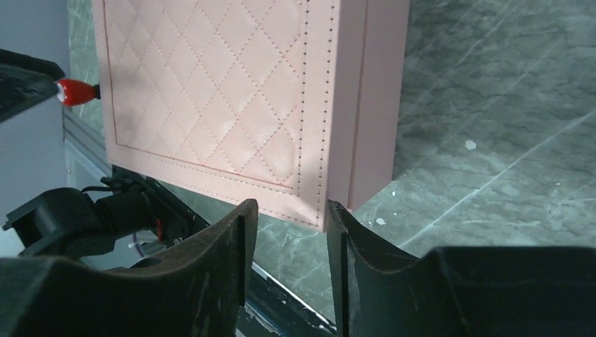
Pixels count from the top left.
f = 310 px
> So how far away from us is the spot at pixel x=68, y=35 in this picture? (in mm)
515
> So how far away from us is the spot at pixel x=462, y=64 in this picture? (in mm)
205
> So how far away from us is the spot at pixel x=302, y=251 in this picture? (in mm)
321
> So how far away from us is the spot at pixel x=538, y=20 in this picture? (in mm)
178
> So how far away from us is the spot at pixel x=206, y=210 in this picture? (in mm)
401
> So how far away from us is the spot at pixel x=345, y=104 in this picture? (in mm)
157
